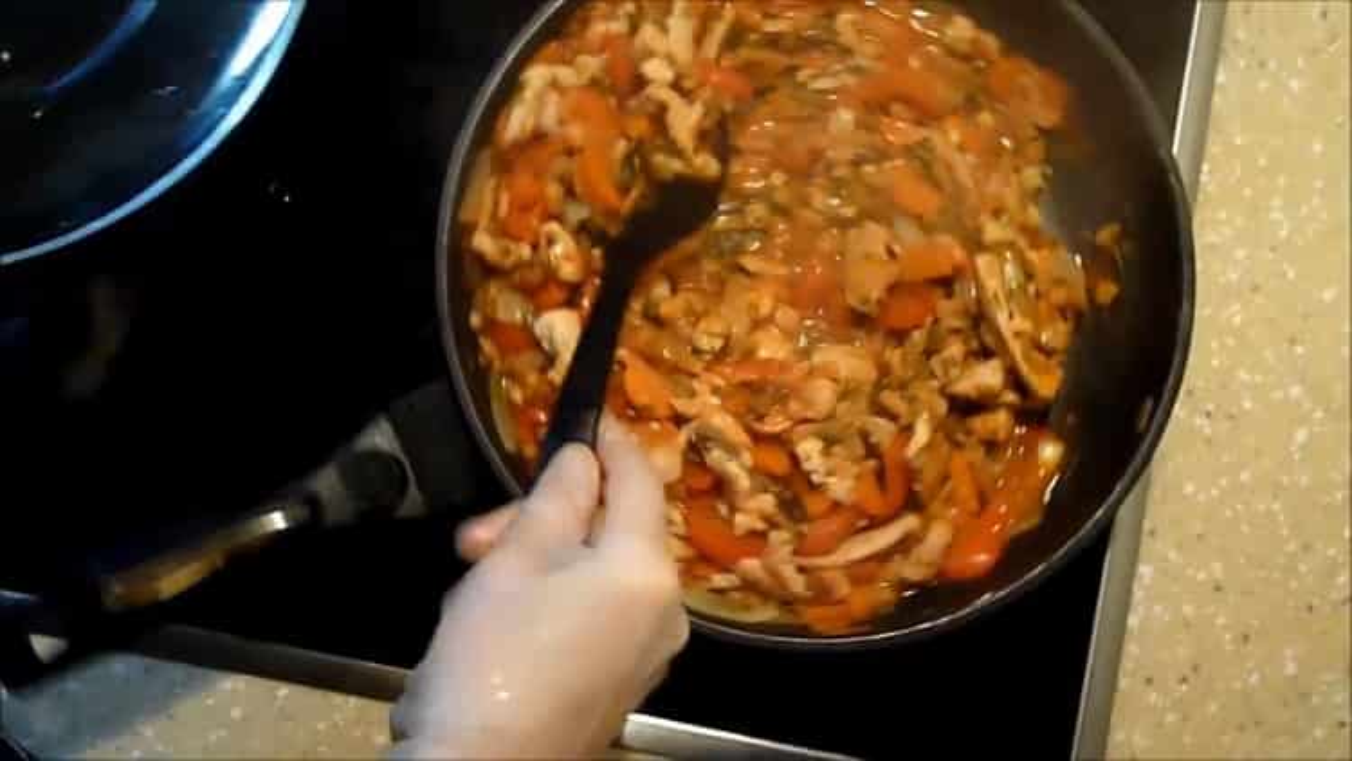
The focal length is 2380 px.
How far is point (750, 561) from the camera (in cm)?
90.5
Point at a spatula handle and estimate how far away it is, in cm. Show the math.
Position in the image: (588, 372)
Opposite edges: (541, 471), (622, 273)
Apparent size = √((622 − 541)² + (471 − 273)²) = 214 px
True size ≈ 7.6 cm
Depth = focal length × true size ÷ apparent size = 2380 × 7.6 ÷ 214 = 84.5 cm
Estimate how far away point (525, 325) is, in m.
0.92
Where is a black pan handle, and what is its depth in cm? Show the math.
Position in the image: (321, 500)
Opposite edges: (65, 597), (465, 435)
Apparent size = √((465 − 65)² + (597 − 435)²) = 432 px
True size ≈ 16.8 cm
Depth = focal length × true size ÷ apparent size = 2380 × 16.8 ÷ 432 = 92.6 cm
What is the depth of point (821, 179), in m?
0.95
